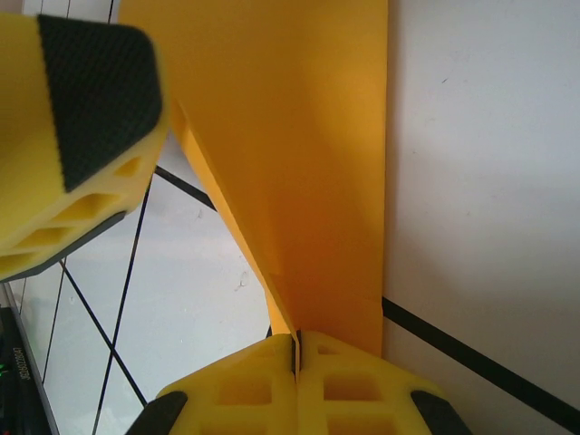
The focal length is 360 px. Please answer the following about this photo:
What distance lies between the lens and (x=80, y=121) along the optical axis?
5.5 cm

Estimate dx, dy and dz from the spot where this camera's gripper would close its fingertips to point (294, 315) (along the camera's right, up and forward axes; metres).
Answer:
(-0.001, 0.008, 0.006)

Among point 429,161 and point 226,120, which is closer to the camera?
point 429,161

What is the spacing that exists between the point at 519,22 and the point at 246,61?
0.074 meters

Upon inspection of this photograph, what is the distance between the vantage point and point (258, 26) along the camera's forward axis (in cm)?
11.0

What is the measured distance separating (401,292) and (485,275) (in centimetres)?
1.8

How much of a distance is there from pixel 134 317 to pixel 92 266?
6.3 centimetres

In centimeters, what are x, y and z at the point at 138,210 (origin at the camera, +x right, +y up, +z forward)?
(-7.5, 0.5, 17.6)

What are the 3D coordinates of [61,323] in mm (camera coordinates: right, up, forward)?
(-163, -73, 253)

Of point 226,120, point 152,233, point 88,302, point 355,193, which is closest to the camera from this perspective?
point 355,193

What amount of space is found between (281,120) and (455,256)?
0.198 feet

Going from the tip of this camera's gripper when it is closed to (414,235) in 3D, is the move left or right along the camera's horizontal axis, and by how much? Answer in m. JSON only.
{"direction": "right", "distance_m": 0.026}

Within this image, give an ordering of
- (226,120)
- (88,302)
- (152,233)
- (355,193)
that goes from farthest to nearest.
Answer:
(88,302), (152,233), (226,120), (355,193)

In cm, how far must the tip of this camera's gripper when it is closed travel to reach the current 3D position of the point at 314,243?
2.9

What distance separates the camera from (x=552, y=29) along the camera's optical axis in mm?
64

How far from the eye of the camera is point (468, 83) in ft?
0.243

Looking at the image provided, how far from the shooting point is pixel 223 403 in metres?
0.069

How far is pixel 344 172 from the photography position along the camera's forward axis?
0.092 m

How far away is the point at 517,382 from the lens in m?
0.065

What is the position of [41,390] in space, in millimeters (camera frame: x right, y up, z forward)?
(-193, -131, 275)

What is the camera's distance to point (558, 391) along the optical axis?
61mm

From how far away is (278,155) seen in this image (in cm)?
10.5

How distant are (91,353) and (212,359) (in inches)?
4.85

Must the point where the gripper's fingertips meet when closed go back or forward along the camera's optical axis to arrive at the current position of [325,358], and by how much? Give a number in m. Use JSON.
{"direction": "back", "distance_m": 0.018}

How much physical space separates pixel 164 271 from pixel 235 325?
0.051m

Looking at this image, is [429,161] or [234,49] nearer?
[429,161]

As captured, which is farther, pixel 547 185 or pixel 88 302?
pixel 88 302
